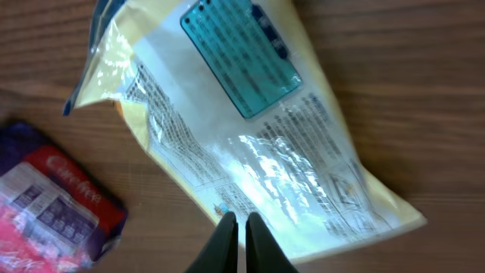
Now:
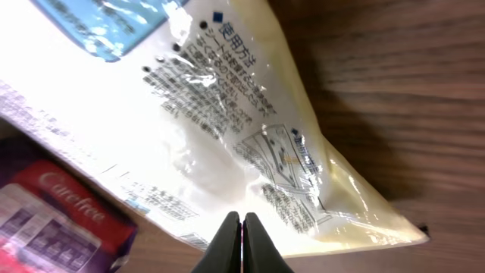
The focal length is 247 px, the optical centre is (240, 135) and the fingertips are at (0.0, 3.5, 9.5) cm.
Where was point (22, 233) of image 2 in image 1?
[33, 207]
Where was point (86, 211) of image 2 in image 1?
[86, 192]
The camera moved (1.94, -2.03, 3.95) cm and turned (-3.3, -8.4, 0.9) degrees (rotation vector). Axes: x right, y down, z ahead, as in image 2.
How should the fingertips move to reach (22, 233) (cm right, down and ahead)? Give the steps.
In image 1: (33, 207)
Lens distortion: small
Without the rotation = (33, 207) rotated by (3.3, 8.4, -0.9) degrees = (91, 188)
Shift in x = 91 - 22 = 69 px
Pixels from centre = 91 - 240 = -149 px
Depth = (focal length * move right - pixels from centre * move ahead) / shift = (247 * 1.94 - (-149) * 3.95) / 69 = (479.18 - (-588.55)) / 69 = 1067.73 / 69 = 15.5 cm
Right of the camera: about -13.9 cm
Down from the camera: about 6.2 cm
From the fingertips = (right, down, depth) - fingertips = (-13.9, 6.2, 15.5) - (0.0, 3.5, 9.5) = (-13.9, 2.7, 6.0) cm
Is that point where the fingertips would close? no
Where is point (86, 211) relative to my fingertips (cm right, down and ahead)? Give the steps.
In image 1: (86, 192)
Lens distortion: small
Without the rotation = (86, 192) rotated by (3.3, 8.4, -0.9) degrees = (134, 175)
Shift in x = 134 - 86 = 48 px
Pixels from centre = 134 - 240 = -106 px
Depth = (focal length * move right - pixels from centre * move ahead) / shift = (247 * 1.94 - (-106) * 3.95) / 48 = (479.18 - (-418.7)) / 48 = 897.88 / 48 = 18.7 cm
Right of the camera: about -11.8 cm
Down from the camera: about 5.9 cm
From the fingertips = (right, down, depth) - fingertips = (-11.8, 5.9, 18.7) - (0.0, 3.5, 9.5) = (-11.8, 2.4, 9.2) cm
Is that point where the fingertips would close? no
